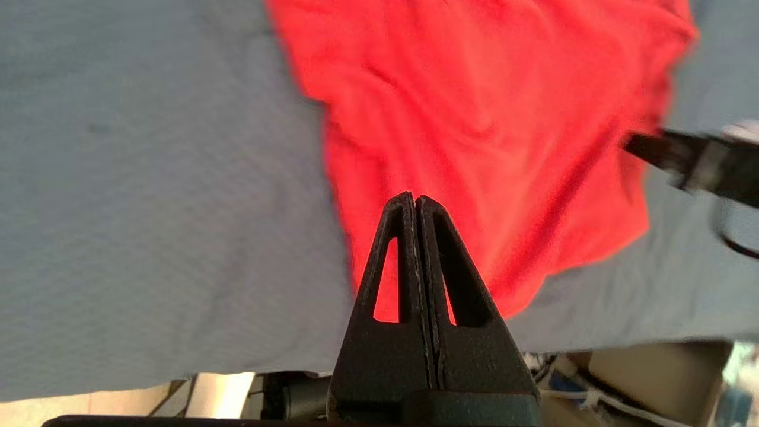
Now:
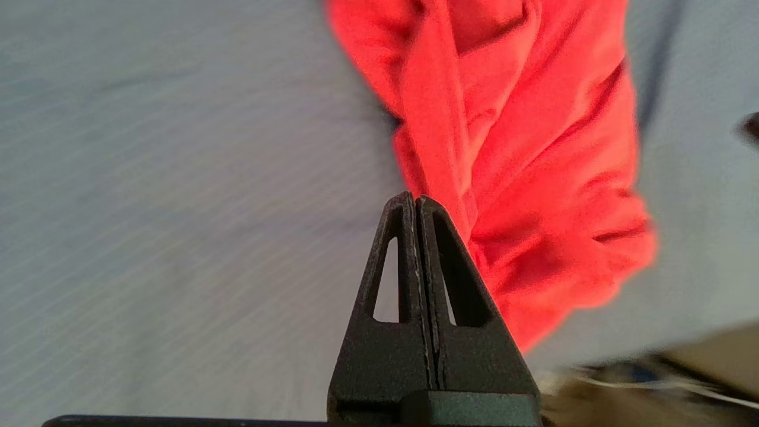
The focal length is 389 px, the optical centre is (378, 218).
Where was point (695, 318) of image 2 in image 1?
[638, 327]
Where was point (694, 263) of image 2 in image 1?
[645, 280]
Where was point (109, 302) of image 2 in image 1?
[221, 214]
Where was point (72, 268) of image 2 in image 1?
[200, 179]
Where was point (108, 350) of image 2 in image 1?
[208, 257]
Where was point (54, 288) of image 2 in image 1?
[183, 193]
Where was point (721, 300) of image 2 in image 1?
[659, 315]
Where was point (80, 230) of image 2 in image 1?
[215, 147]
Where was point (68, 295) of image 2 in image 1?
[192, 202]
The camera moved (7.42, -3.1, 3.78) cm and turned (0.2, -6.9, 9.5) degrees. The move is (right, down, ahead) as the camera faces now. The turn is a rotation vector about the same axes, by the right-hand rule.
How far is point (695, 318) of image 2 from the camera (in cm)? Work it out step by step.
In image 1: (638, 327)
Lens distortion: small
Corrected for the turn = (638, 327) rotated by (-0.2, 6.9, -9.5) degrees = (729, 286)
Shift in x = 729 - 695 = 34 px
Pixels from centre = 729 - 378 = 351 px
Depth = (focal length * move right - pixels from centre * move ahead) / shift = (389 * 7.42 - 351 * 3.78) / 34 = (2886.38 - 1326.78) / 34 = 1559.6 / 34 = 45.9 cm
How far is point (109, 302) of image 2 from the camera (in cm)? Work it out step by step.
In image 1: (221, 214)
Lens distortion: small
Corrected for the turn = (221, 214) rotated by (-0.2, 6.9, -9.5) degrees = (275, 237)
Shift in x = 275 - 109 = 166 px
Pixels from centre = 275 - 378 = -103 px
Depth = (focal length * move right - pixels from centre * move ahead) / shift = (389 * 7.42 - (-103) * 3.78) / 166 = (2886.38 - (-389.34)) / 166 = 3275.72 / 166 = 19.7 cm
